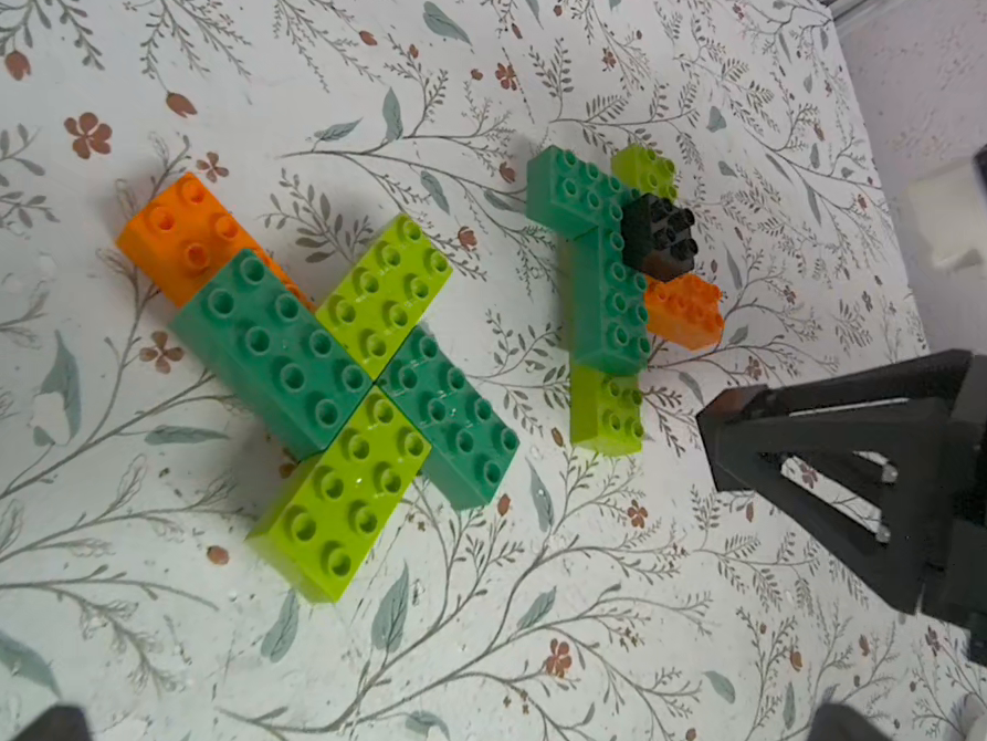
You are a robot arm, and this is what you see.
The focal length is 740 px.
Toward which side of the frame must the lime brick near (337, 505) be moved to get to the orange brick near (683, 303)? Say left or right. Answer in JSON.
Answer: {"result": "right"}
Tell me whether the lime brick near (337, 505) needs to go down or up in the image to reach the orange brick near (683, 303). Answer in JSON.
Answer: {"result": "up"}
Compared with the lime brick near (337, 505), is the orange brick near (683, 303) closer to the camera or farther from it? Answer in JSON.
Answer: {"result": "farther"}
